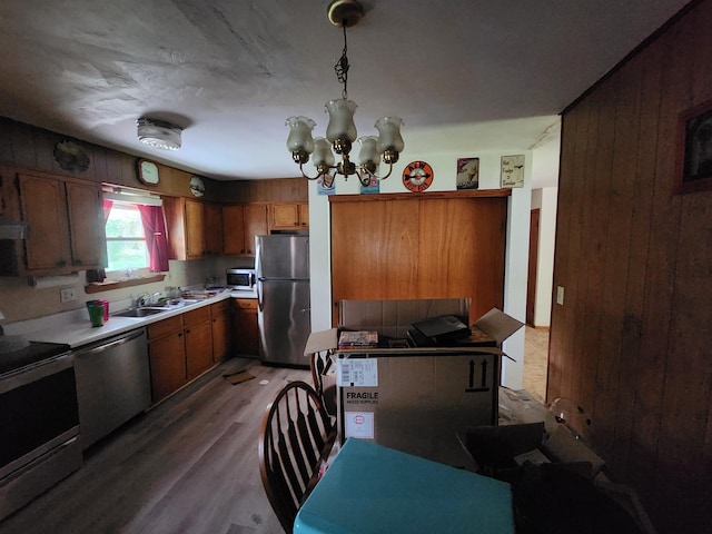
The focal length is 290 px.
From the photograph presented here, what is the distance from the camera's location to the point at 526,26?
110cm

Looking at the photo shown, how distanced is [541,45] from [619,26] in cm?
25

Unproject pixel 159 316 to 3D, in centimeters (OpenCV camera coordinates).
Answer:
(-181, 46, 270)

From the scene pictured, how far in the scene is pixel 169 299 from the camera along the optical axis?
133 inches

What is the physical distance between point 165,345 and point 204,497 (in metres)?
1.50

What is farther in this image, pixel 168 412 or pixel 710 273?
pixel 168 412

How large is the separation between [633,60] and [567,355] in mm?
1503

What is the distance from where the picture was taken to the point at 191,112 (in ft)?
6.04

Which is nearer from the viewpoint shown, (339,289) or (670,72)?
(670,72)

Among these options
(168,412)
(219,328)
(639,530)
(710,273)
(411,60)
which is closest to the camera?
(639,530)

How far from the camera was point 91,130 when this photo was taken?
2.16 metres

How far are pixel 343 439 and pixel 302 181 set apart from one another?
133 inches

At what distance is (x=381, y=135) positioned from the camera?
1243 millimetres

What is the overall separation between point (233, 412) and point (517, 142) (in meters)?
3.45

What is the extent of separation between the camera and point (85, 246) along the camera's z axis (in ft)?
7.82

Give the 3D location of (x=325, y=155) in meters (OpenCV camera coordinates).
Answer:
(-0.15, -0.55, 1.45)

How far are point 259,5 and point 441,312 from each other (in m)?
1.31

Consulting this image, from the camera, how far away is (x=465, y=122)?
2047 mm

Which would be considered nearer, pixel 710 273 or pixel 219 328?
pixel 710 273

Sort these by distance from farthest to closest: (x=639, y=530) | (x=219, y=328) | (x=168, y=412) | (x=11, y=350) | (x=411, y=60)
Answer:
1. (x=219, y=328)
2. (x=168, y=412)
3. (x=11, y=350)
4. (x=411, y=60)
5. (x=639, y=530)

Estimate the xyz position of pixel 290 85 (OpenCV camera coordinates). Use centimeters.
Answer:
(-34, -94, 152)

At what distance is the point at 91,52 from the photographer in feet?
4.08

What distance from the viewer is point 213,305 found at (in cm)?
350
